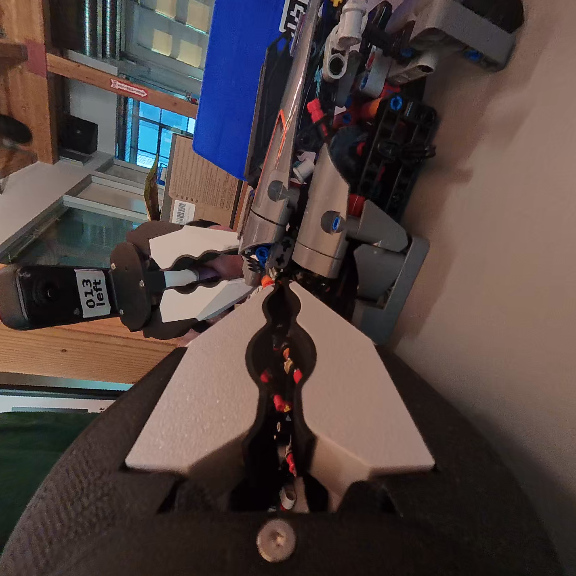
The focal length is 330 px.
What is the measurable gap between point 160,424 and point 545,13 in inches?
6.31

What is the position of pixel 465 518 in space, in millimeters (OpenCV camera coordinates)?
(30, 40, 53)

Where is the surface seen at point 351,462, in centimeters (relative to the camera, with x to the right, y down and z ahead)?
(1.3, 3.5, 6.3)

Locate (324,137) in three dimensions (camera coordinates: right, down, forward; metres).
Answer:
(0.014, -0.057, 0.133)

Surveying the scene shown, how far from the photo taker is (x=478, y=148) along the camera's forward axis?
0.121m

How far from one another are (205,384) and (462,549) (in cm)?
5.9

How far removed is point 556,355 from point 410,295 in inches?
2.35

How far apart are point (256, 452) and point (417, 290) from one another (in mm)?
94

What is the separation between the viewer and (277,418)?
0.168m

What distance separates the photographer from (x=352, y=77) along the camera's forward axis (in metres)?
0.130

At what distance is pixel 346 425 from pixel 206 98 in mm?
336

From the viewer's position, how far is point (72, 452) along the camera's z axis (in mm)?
62

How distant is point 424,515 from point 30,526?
6.7cm

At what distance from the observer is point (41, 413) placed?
37.9cm

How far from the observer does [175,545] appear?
0.045 meters

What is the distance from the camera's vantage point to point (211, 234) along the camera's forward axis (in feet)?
0.733

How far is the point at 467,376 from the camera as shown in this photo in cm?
10.3

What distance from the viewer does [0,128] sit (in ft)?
13.531
